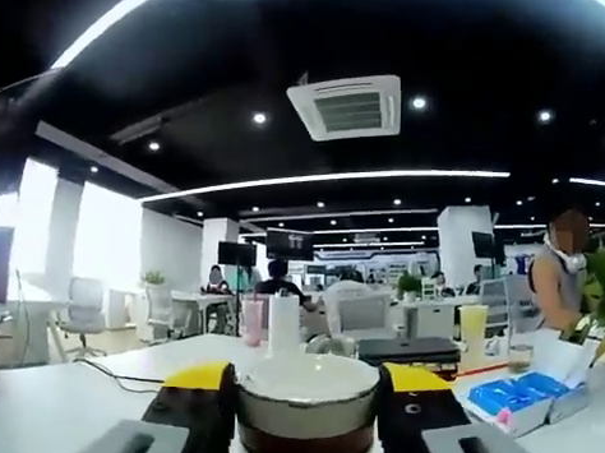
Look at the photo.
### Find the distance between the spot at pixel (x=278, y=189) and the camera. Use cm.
510.5 cm.

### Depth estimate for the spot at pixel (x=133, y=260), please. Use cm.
452.4 cm.

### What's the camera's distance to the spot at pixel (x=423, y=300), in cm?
262.8 cm.

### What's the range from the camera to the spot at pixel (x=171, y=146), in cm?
357.4 cm.

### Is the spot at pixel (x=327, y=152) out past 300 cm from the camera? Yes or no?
Yes.

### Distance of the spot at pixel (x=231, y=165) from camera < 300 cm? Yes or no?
No.

